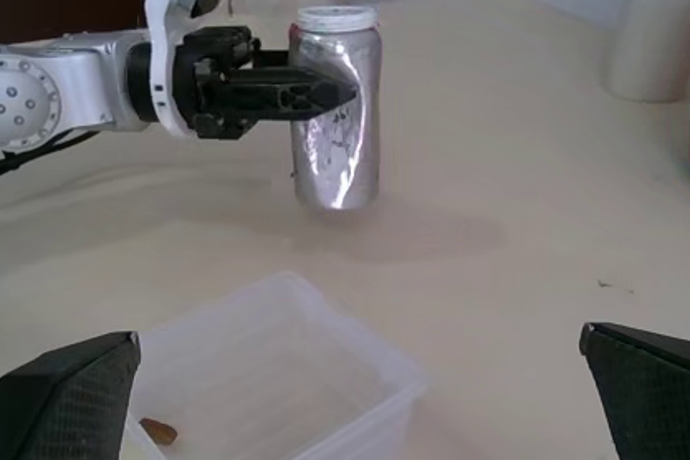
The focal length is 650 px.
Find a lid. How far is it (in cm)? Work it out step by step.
Position in the image: (315, 19)
Opposite edges: (297, 19), (376, 19)
Size in pixels = 376 - 297 = 79 px
Actual size: about 4.3 cm
Distance from the camera = focal length * actual size / size in pixels = 650 * 4.3 / 79 = 35.4 cm
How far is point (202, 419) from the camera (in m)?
0.302
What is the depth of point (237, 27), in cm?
38.2
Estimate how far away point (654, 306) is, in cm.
37.3
